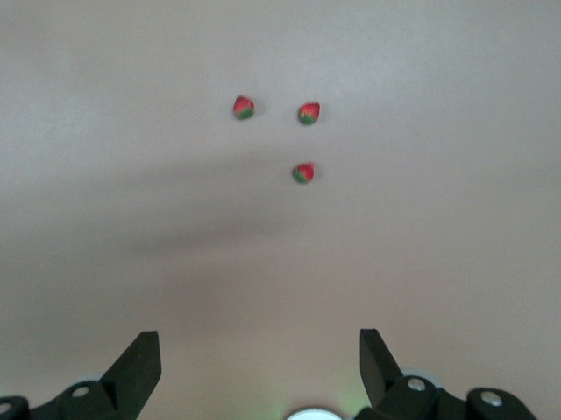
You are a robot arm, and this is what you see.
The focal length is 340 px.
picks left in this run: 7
What distance separates point (87, 176) from the camera? Reply in plain English.
Around 0.575 metres.
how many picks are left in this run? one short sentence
There are 7 picks left.
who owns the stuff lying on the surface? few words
Can't tell from the photo
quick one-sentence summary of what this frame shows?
Three small red and green strawberry-like objects sit on a plain pale surface, with two black gripper fingers at the bottom edge.
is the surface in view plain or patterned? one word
Plain
